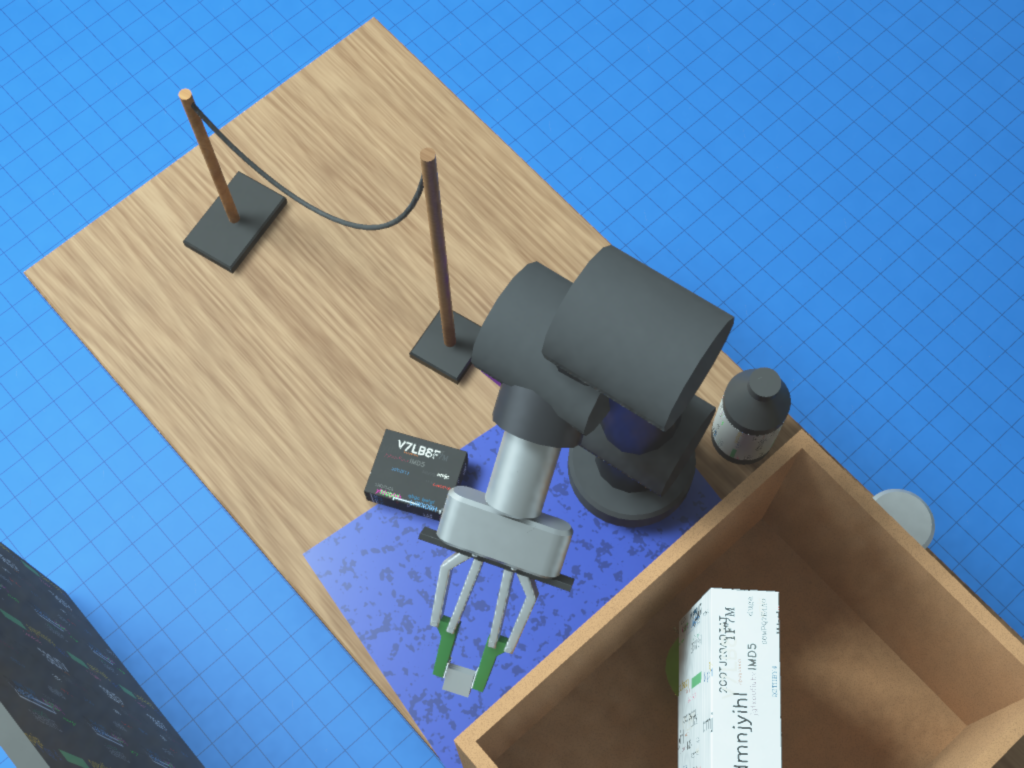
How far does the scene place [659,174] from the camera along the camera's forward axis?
2522 mm

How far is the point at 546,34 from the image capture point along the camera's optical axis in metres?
2.635

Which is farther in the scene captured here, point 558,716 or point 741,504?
point 558,716

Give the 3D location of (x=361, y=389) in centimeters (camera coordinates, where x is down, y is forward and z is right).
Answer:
(0.6, 147.0, -15.9)

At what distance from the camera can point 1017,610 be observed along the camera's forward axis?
2.223 meters

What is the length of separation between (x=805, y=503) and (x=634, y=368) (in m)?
0.375

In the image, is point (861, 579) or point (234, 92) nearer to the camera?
point (861, 579)

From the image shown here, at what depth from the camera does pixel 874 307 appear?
2.421 metres

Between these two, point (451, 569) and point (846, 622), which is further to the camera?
point (846, 622)

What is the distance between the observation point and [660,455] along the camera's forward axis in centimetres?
125.7

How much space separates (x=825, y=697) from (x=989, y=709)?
0.506 ft

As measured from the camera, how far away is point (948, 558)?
88.77 inches

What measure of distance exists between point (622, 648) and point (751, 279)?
1206 millimetres

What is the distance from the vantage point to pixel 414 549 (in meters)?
1.405

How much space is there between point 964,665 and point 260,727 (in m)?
1.248

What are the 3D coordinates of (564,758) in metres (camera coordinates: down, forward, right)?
(0.356, 1.326, 0.050)

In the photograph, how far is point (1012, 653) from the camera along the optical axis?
1.143 m
